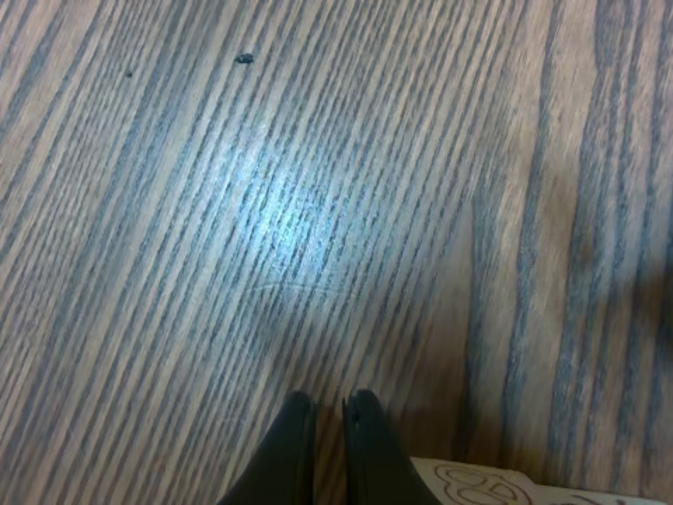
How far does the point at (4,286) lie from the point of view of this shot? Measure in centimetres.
Around 11.5 centimetres.

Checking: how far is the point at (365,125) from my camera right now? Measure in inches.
Somewhere near 4.6 inches.

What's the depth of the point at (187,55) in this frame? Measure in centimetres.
I'd estimate 12.1 centimetres.

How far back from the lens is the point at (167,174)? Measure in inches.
4.6 inches, roughly.

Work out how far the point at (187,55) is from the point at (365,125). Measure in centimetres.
~5.2 centimetres

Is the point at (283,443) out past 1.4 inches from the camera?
Yes

